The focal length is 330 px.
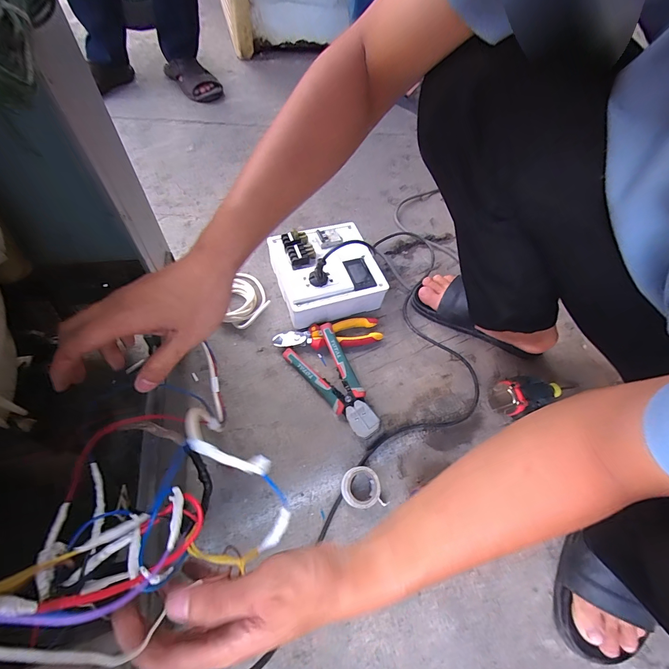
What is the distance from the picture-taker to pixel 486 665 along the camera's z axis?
0.40m

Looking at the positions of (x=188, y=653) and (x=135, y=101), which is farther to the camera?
(x=135, y=101)

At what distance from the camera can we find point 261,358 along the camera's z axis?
594mm

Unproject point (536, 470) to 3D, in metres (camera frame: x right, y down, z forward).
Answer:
(0.168, 0.113, 0.271)

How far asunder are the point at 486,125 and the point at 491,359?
45.2cm

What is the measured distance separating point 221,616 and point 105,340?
0.714ft

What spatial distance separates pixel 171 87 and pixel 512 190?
1337 millimetres

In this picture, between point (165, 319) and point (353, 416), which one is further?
point (353, 416)

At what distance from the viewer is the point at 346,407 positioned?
0.54 metres

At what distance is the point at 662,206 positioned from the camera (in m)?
0.23

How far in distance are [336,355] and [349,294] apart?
119 mm

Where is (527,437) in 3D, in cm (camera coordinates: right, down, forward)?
(17.4, 9.3, 29.4)

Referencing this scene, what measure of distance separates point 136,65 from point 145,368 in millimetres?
1654

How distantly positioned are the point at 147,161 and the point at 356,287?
70.3cm

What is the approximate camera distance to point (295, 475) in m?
0.50

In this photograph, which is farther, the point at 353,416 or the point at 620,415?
the point at 353,416

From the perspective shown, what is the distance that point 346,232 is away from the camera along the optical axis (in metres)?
0.68

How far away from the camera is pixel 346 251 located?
64.7cm

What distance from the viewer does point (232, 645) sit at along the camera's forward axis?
21.9 cm

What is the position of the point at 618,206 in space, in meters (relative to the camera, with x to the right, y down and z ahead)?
(0.228, -0.102, 0.262)

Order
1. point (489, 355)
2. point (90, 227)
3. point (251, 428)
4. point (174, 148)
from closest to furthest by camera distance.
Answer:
point (90, 227) < point (251, 428) < point (489, 355) < point (174, 148)

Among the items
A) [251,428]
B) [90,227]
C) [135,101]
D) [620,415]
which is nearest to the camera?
[620,415]

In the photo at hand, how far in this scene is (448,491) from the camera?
28.6 cm
